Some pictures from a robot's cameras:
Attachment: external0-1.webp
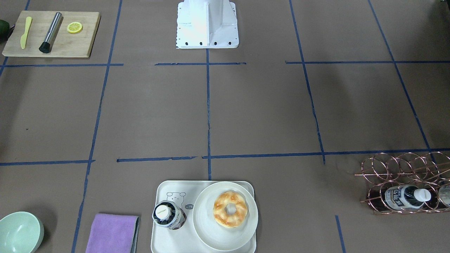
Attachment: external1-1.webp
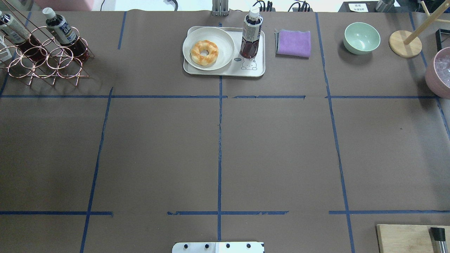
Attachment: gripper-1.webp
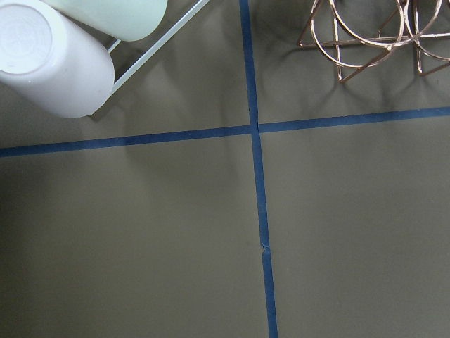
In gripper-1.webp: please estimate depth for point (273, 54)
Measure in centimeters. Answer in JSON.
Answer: {"value_cm": 36.3}
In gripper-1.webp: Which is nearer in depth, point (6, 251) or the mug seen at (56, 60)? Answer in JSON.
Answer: {"value": "mug seen at (56, 60)"}
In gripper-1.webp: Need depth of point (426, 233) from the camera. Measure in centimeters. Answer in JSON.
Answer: {"value_cm": 36.7}
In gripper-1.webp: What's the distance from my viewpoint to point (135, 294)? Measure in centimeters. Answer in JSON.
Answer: {"value_cm": 37.5}
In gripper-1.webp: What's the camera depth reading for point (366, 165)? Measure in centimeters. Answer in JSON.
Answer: {"value_cm": 36.5}
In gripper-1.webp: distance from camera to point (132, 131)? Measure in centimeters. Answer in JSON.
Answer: {"value_cm": 36.9}
